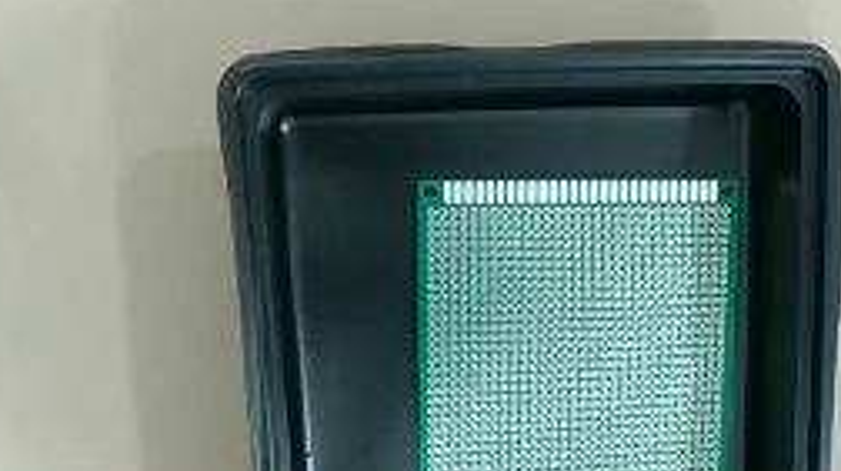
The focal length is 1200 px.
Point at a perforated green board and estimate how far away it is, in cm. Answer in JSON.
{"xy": [575, 302], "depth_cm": 29.1}
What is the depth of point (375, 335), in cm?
28.5
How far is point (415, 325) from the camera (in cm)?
28.6
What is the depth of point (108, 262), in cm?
27.5
